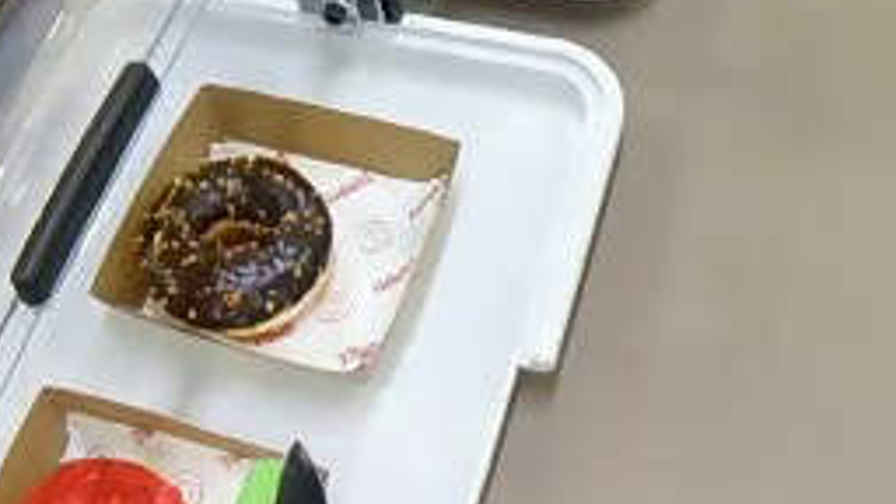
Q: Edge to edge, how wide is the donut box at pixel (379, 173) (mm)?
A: Somewhere near 146 millimeters.
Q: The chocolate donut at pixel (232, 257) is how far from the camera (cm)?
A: Approximately 56.7 centimeters.
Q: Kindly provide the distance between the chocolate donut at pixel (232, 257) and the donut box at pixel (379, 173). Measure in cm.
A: Somewhere around 9.1 centimeters.
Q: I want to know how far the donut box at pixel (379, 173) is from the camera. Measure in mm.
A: Around 624 millimeters.
